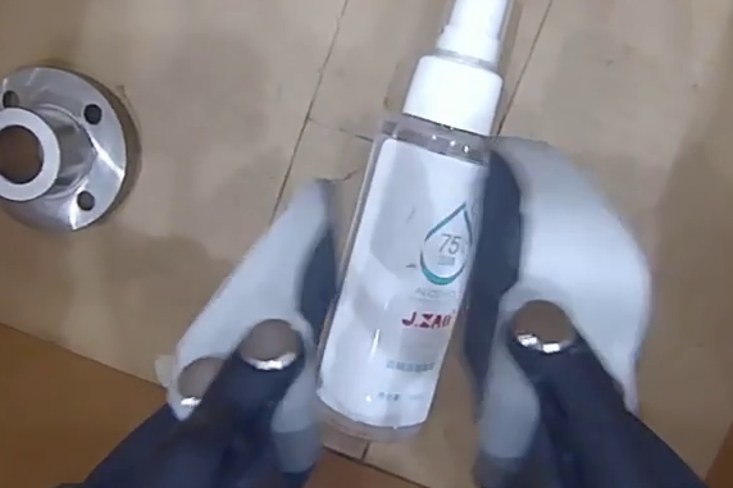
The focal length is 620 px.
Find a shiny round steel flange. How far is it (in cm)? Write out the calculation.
Pixel: (53, 138)
Edges: (19, 220), (89, 80)
Size in the image = sqrt((89 - 19)**2 + (220 - 80)**2) = 157 px
Physical size ~ 5.3 cm
Depth = focal length * physical size / size in the image = 620 * 5.3 / 157 = 20.9 cm
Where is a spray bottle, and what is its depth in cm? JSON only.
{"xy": [411, 242], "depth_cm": 16.3}
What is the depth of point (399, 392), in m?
0.170
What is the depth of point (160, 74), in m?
0.210
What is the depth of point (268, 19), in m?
0.205
